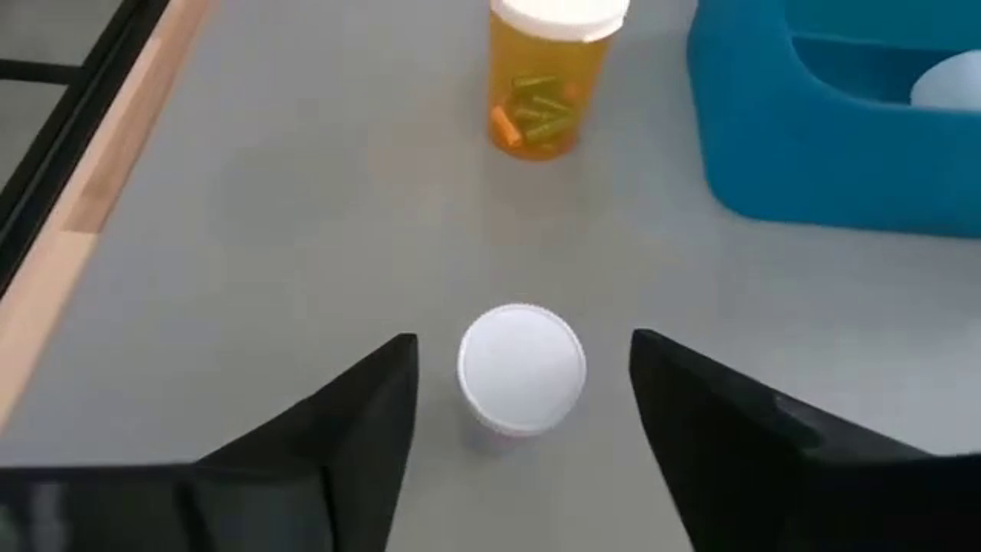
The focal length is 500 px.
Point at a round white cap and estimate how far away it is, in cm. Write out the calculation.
Pixel: (523, 368)
Edges: (521, 304), (521, 436)
Apparent size = 436 - 304 = 132 px
Actual size: about 2.5 cm
Distance = focal length * actual size / apparent size = 500 * 2.5 / 132 = 9.5 cm
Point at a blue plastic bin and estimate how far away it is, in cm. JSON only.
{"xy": [836, 131], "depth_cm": 13.4}
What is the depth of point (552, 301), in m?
0.167
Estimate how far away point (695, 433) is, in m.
0.083
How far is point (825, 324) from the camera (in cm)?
16.9
